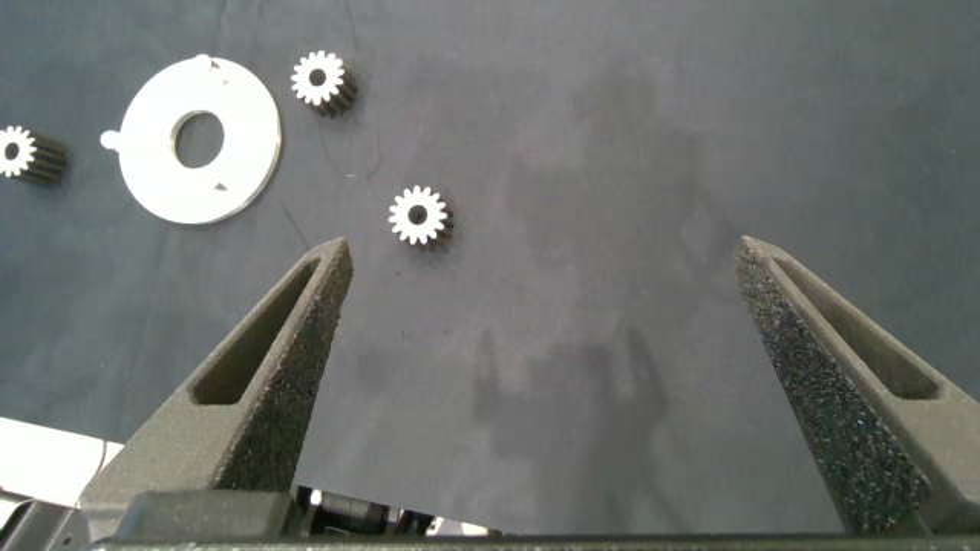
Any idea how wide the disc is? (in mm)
About 139 millimeters.

